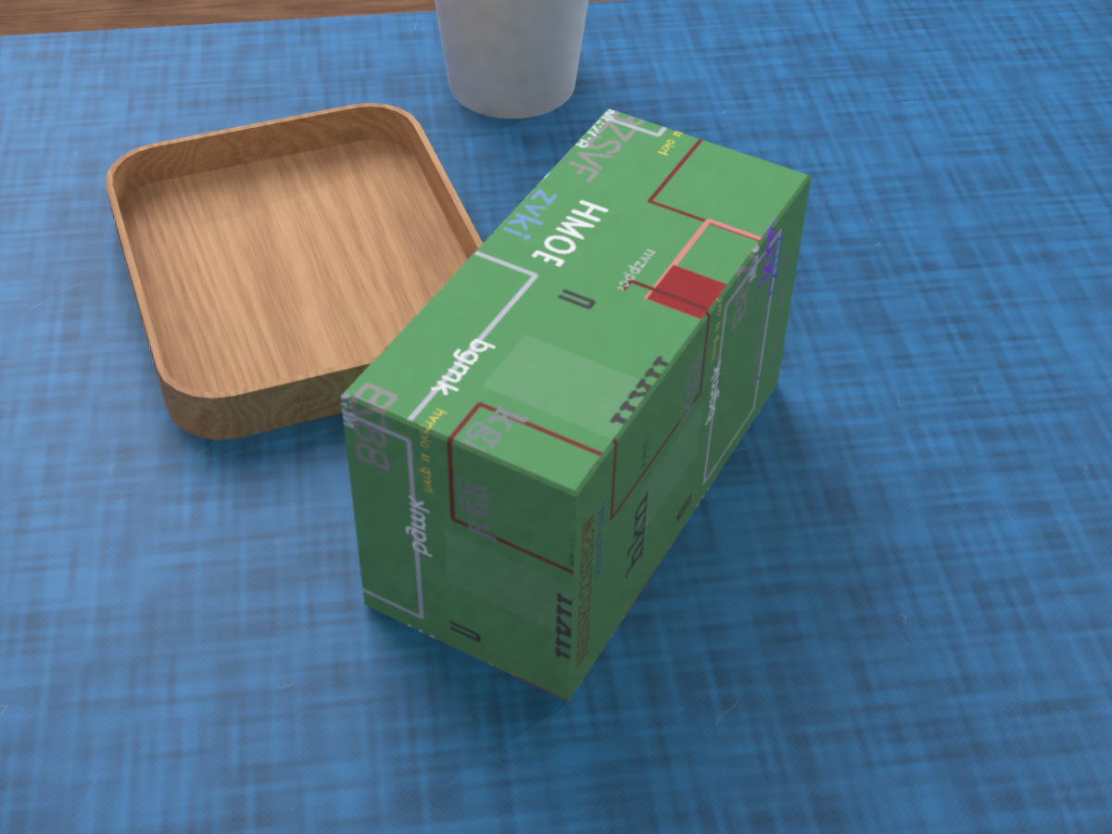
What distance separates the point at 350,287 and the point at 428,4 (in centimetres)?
191.9

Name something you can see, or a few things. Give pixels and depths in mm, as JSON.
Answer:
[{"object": "box", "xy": [573, 397], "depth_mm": 353}]

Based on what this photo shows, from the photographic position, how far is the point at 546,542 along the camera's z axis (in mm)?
349

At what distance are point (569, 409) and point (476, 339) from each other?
0.101ft

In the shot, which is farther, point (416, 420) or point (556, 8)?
point (556, 8)

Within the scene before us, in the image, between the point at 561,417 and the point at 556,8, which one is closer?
the point at 561,417

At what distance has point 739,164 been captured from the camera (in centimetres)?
41.4

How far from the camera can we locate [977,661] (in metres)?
0.399

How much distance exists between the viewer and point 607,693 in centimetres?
39.0

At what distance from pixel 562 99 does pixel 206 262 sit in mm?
146

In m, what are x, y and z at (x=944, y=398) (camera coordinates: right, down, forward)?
(0.114, -0.006, 0.465)

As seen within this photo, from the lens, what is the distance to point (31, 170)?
53.3 centimetres

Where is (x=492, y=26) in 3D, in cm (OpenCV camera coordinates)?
(-2.1, -13.1, 52.8)

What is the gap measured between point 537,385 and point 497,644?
0.234 ft

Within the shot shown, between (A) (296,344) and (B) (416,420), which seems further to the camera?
(A) (296,344)

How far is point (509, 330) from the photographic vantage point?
0.368 m

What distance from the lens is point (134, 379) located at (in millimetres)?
464

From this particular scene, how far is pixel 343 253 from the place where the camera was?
501 millimetres
